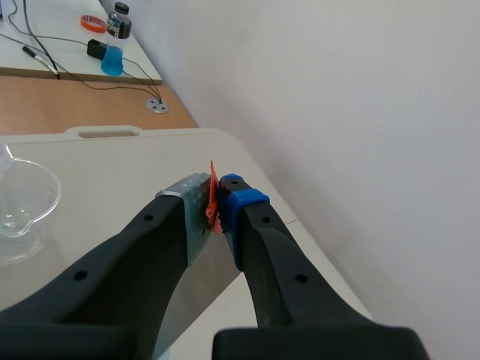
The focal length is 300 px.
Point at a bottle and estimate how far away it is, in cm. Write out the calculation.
Position in the image: (118, 22)
Endpoints: (107, 37), (127, 40)
Size in the image = √((127 - 107)² + (40 - 37)²) = 20 px
True size ≈ 6.0 cm
Depth = focal length × true size / size in the image = 300 × 6.0 / 20 = 90.0 cm
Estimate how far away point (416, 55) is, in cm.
50.0
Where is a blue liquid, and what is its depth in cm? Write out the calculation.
Position in the image: (112, 67)
Endpoints: (112, 46), (112, 75)
Size in the image = 75 - 46 = 29 px
True size ≈ 8.8 cm
Depth = focal length × true size / size in the image = 300 × 8.8 / 29 = 91.0 cm
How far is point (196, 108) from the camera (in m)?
0.995
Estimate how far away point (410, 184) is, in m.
0.541
